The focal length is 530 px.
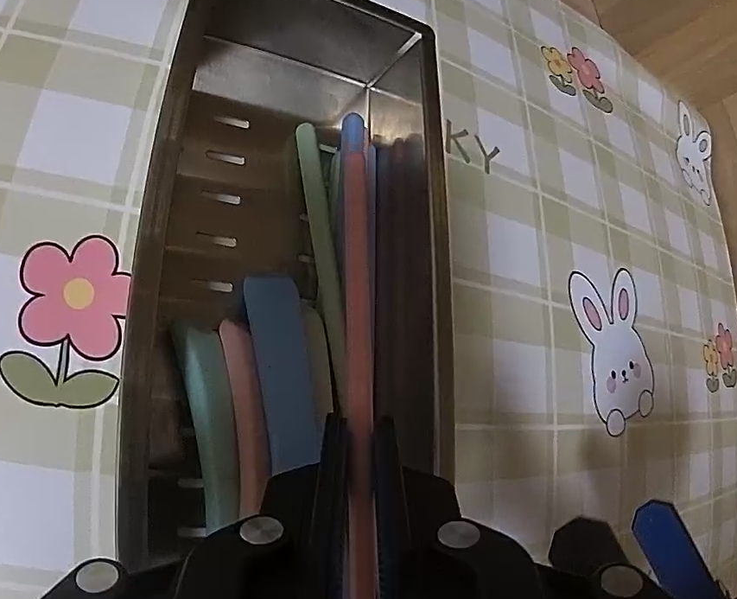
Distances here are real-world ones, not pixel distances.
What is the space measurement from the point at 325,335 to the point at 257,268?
0.110 feet

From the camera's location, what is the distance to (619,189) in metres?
0.324

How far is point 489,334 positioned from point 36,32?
22.3 cm

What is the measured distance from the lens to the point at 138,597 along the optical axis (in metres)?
0.065

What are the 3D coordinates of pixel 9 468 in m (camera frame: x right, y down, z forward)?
(-0.103, 0.049, 0.123)

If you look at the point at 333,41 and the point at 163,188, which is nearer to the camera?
the point at 163,188

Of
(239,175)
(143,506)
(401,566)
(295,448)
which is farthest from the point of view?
(239,175)

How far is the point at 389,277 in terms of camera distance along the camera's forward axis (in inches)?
7.39

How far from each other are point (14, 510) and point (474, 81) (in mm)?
281

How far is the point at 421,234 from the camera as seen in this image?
0.574ft

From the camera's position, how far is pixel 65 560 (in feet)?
0.408

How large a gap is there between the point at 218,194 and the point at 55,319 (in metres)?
0.070

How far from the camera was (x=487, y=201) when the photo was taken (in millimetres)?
248

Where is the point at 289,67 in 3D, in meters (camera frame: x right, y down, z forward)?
(-0.032, -0.096, 0.205)

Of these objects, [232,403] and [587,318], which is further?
[587,318]

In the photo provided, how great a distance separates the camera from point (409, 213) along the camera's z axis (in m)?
0.183

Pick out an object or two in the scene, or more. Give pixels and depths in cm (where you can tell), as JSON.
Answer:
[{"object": "pink chopstick", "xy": [358, 280]}, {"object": "steel tray", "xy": [163, 202], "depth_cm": 12.6}]

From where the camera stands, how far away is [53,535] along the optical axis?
4.90 inches
